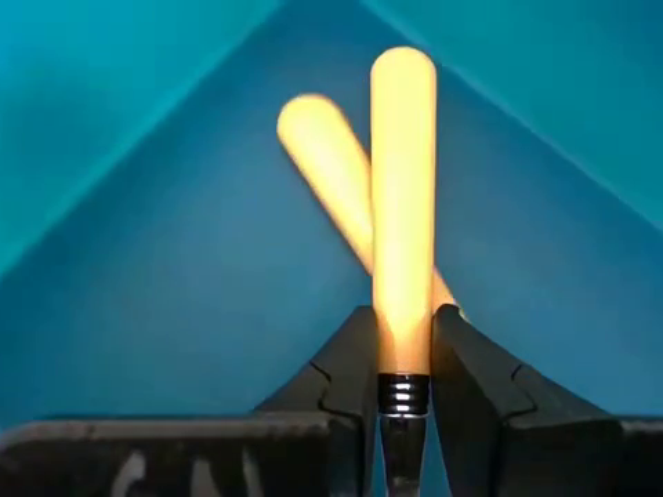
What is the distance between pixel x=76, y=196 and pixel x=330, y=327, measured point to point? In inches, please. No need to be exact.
3 inches
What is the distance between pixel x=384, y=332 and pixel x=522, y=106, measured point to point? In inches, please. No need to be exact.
3 inches
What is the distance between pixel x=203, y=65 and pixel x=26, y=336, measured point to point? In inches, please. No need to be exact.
4 inches
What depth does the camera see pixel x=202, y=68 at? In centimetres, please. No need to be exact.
14 centimetres
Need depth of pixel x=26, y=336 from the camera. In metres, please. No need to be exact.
0.13 metres
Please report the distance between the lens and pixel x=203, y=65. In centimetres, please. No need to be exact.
14 centimetres
